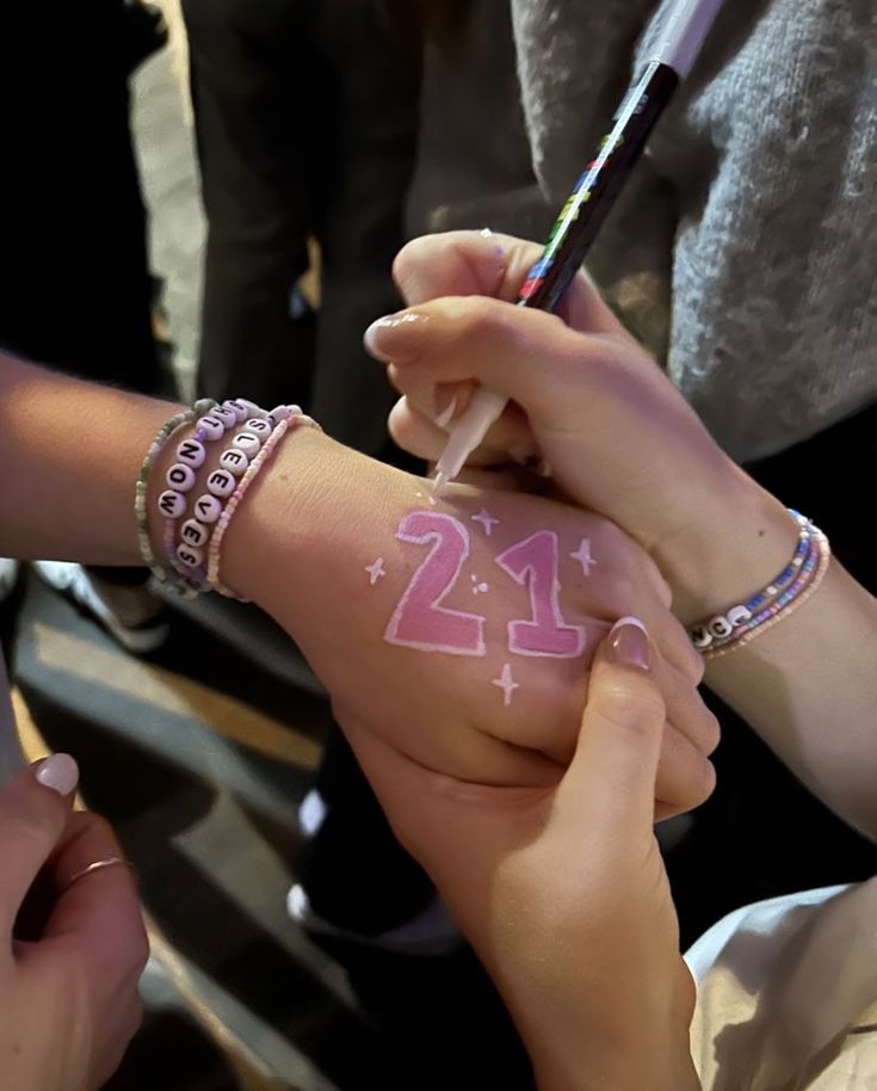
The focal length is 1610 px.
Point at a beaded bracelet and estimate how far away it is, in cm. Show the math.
Pixel: (141, 495)
Edge pixels: (153, 574), (172, 417)
Size in pixels = √((172 - 153)² + (574 - 417)²) = 158 px
True size ≈ 5.1 cm
Distance = focal length × true size / size in pixels = 1610 × 5.1 / 158 = 52.0 cm
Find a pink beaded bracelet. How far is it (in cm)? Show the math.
Pixel: (245, 485)
Edge pixels: (207, 580), (292, 406)
Size in pixels = √((292 - 207)² + (580 - 406)²) = 194 px
True size ≈ 6.1 cm
Distance = focal length × true size / size in pixels = 1610 × 6.1 / 194 = 50.6 cm
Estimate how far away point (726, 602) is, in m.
0.54
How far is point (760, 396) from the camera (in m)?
0.54
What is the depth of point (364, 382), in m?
0.75
